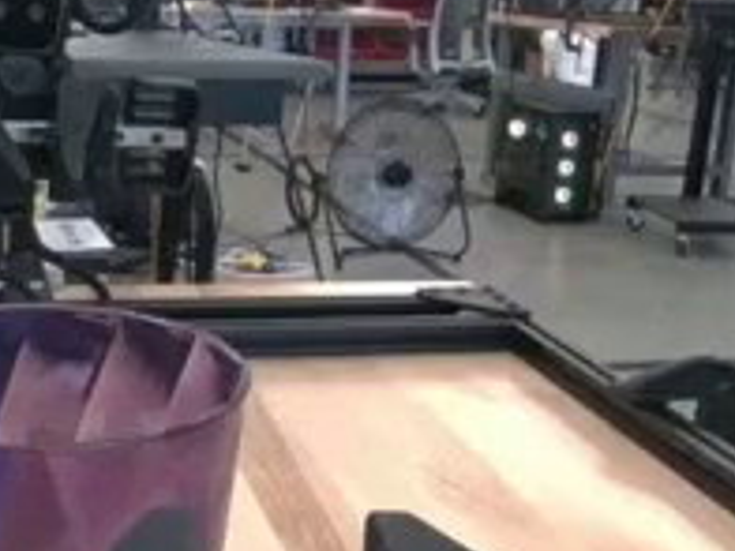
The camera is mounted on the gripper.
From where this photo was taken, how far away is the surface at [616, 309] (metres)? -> 4.340 m
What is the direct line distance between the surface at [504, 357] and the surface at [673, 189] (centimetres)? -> 512.8 cm
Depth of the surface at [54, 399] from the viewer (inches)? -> 11.1 in
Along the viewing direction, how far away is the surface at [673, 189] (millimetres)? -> 5792 mm
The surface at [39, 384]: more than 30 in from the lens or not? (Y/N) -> N
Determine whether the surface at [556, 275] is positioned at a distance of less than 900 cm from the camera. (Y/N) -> Y
